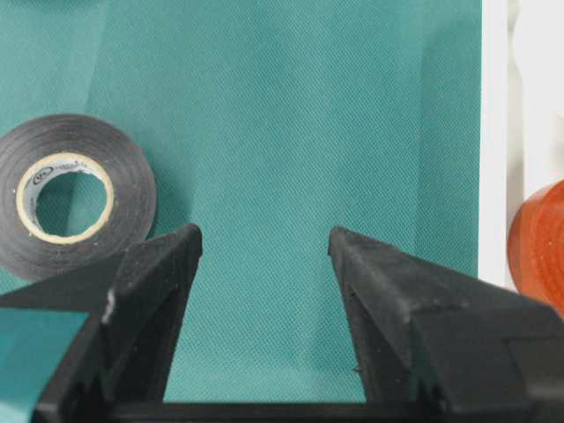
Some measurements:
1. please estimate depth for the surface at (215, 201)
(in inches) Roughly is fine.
The depth is 10 inches.
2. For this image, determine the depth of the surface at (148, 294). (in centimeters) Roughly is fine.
It's about 11 centimeters away.
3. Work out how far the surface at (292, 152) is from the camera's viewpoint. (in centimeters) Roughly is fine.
Close to 26 centimeters.
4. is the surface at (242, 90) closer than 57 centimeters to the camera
Yes
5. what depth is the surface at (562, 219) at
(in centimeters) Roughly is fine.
The surface at (562, 219) sits about 25 centimeters away.
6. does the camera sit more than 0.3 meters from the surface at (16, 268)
No
